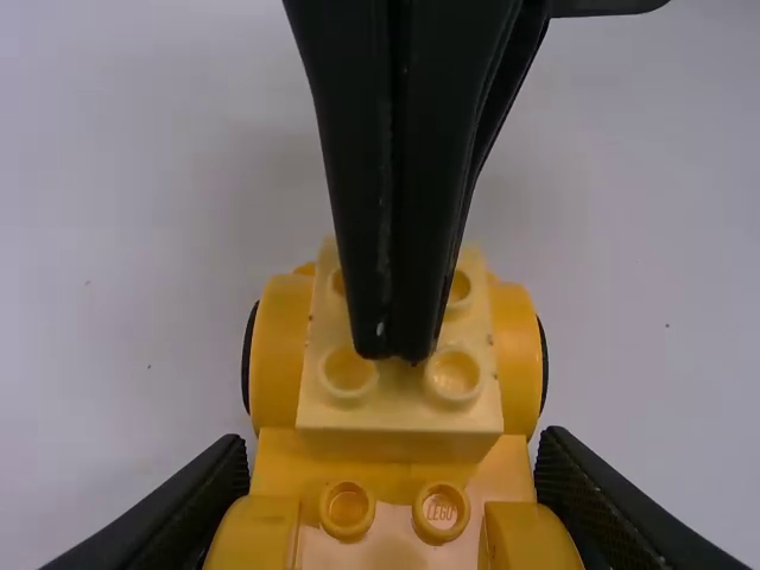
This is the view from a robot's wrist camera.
- To shift a zoomed-in viewing window from the block at 398,416 over to the toy car at 282,368, would the window move right or left?
- Left
- Looking from the camera, where would a wedge on the block at 398,416 stop it from drifting sideways into the toy car at 282,368, right or left?
- Left
